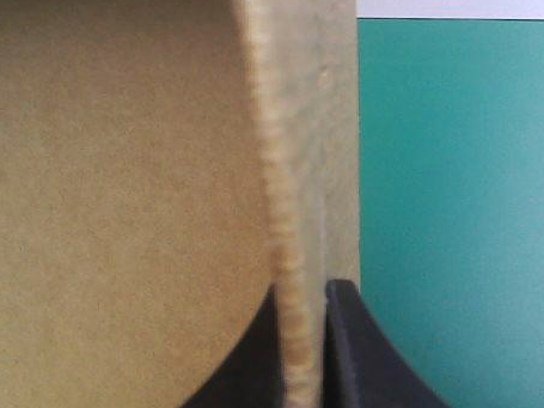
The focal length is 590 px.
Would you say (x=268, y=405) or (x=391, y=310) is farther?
(x=391, y=310)

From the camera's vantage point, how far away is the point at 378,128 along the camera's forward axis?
524 mm

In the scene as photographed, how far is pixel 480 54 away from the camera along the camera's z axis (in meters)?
0.516

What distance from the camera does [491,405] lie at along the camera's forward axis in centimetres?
38.3

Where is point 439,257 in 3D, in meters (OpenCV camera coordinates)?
(0.126, 0.041, 0.443)

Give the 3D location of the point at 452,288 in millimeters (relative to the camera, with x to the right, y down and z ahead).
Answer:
(131, 62, 428)

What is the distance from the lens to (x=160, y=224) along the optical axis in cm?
21.4

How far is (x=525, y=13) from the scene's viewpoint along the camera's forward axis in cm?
51.5

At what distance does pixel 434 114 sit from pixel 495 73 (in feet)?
0.207

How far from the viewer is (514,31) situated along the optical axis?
0.512 m

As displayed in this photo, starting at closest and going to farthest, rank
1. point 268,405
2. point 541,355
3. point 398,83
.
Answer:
point 268,405, point 541,355, point 398,83

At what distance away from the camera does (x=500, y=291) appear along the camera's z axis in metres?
0.413

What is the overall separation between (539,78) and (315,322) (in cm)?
45.6

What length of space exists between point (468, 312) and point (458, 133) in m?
0.154

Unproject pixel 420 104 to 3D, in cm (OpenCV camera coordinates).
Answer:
(13.2, -8.9, 51.8)

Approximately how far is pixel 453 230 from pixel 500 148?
7.9 cm

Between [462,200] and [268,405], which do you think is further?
[462,200]

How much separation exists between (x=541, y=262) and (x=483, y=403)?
0.343ft

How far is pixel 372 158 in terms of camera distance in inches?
20.12

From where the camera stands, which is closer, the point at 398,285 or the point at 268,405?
the point at 268,405

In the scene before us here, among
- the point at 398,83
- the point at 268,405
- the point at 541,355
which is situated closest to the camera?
the point at 268,405

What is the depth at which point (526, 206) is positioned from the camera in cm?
43.3
